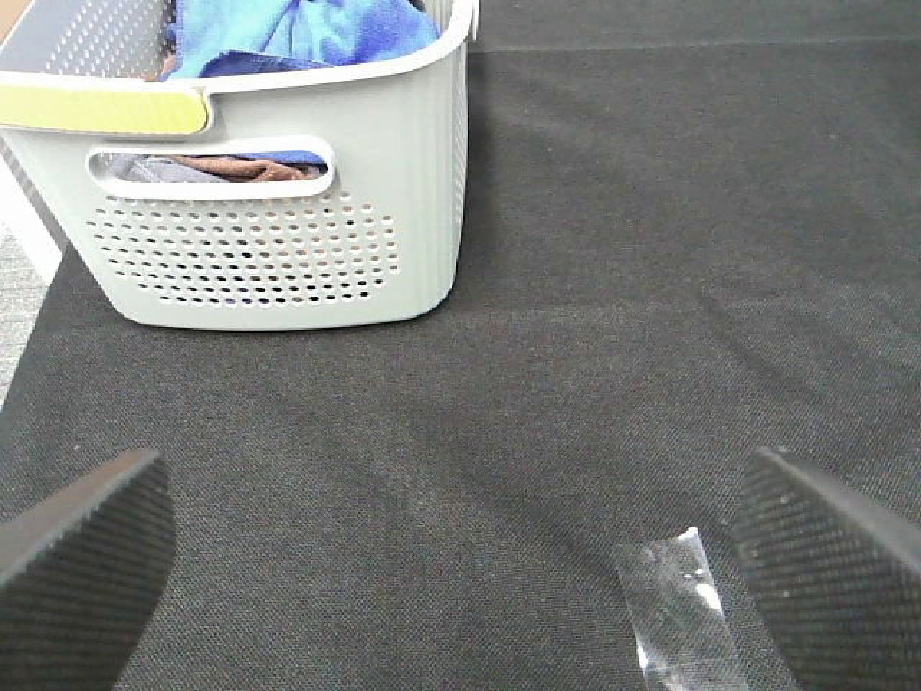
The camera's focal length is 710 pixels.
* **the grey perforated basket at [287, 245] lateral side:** left
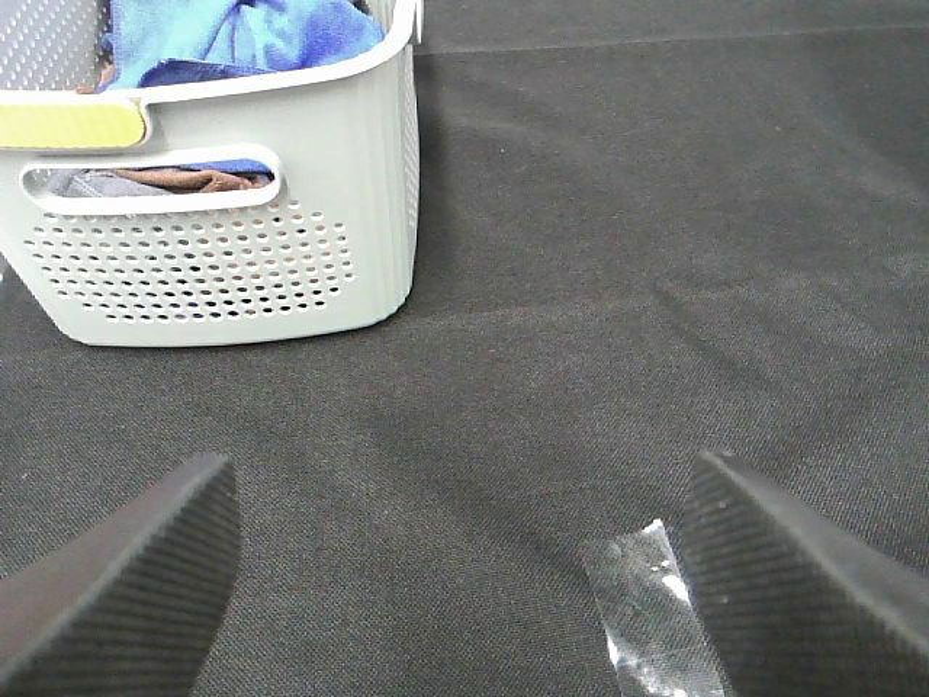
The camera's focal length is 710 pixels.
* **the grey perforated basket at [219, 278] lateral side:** left
